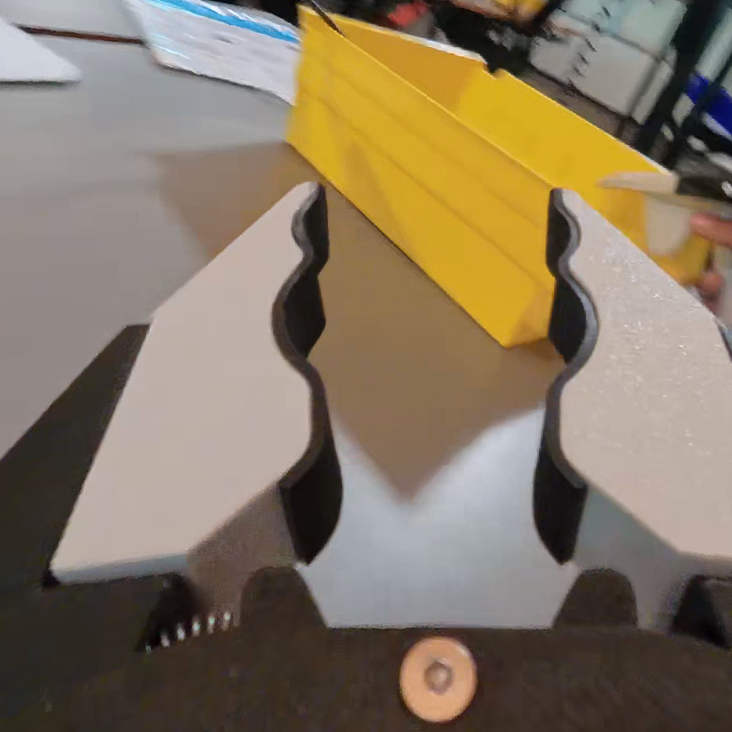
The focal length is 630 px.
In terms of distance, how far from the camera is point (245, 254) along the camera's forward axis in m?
0.109

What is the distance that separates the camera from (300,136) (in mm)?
478

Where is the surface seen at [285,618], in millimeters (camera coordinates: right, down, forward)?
(-6, 21, 64)

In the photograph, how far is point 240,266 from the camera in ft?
0.350

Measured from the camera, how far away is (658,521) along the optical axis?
0.067 meters

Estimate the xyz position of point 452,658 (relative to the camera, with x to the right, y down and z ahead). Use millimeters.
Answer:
(8, 23, 57)

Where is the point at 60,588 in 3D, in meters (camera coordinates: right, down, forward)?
(-0.028, 0.019, 0.070)

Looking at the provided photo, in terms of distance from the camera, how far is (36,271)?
0.287 meters

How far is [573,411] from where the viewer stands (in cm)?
7.8

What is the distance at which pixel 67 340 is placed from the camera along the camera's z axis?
26.3 centimetres

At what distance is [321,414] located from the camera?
82mm

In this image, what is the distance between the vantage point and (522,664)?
0.182ft
